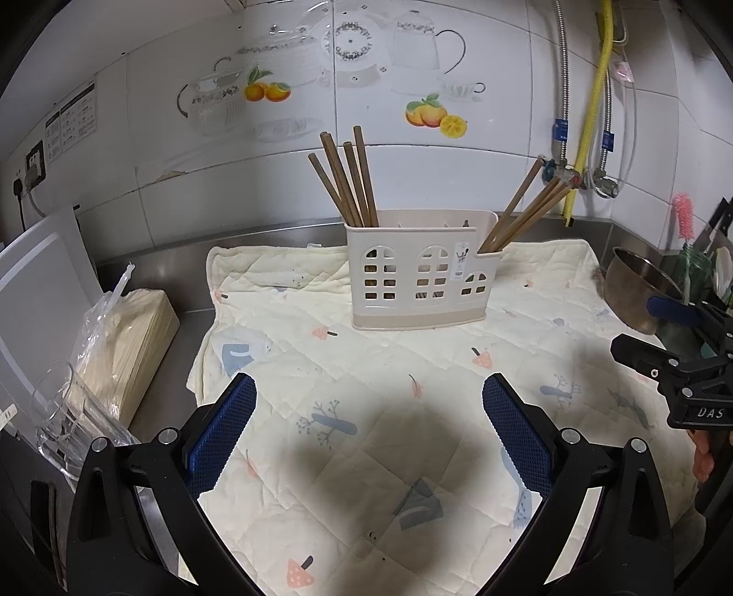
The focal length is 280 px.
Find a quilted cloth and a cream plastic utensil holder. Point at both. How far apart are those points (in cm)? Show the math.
Quilted cloth: pixel (370, 474), depth: about 21.1 cm
Cream plastic utensil holder: pixel (418, 274), depth: about 32.6 cm
Difference in the image plane: about 19.0 cm
Depth difference = 32.6 - 21.1 = 11.5 cm
Straight-line distance = sqrt(difference in the image plane^2 + depth difference^2) = sqrt(19.0^2 + 11.5^2) = 22.2 cm
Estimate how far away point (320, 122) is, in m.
0.332
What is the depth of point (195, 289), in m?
0.402
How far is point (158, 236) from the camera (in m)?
0.369
